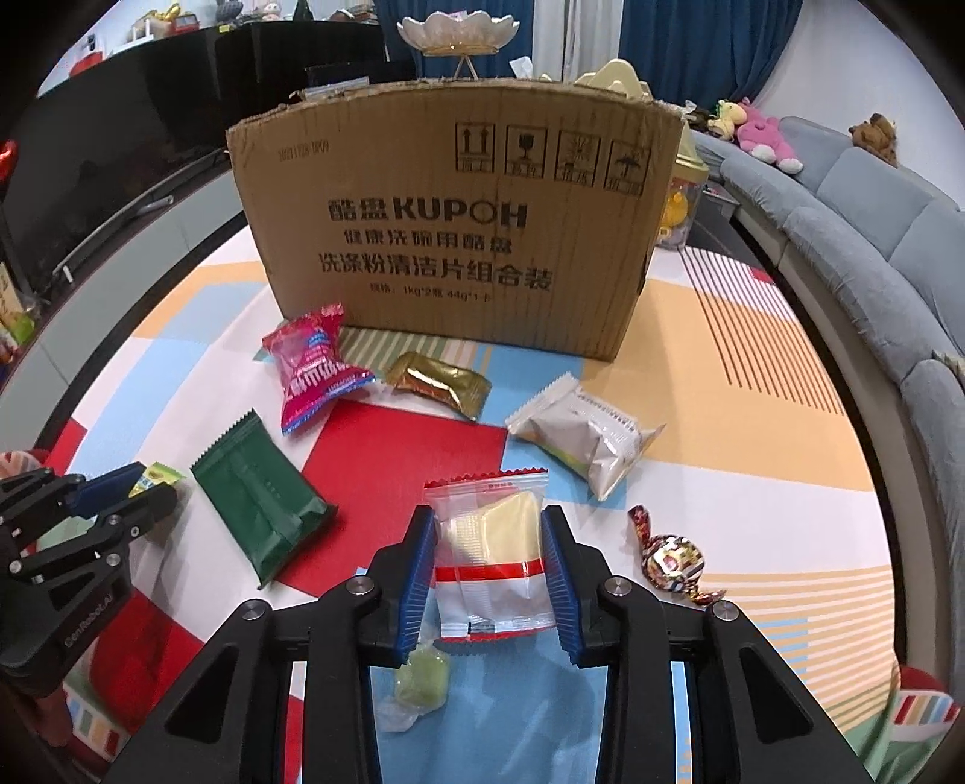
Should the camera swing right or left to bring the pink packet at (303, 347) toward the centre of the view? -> left
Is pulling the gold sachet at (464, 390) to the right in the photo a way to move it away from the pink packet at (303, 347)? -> yes
